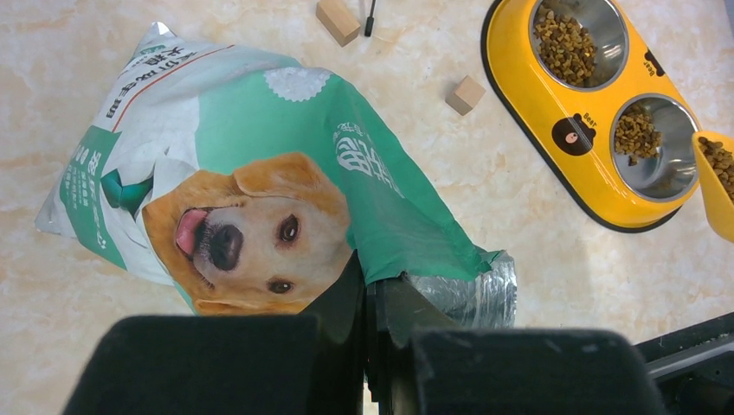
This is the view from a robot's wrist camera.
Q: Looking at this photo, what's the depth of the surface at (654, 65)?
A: 477 millimeters
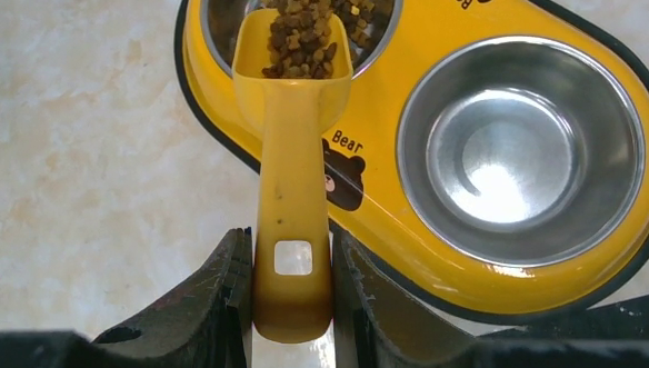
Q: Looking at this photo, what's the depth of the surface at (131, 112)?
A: 380 millimeters
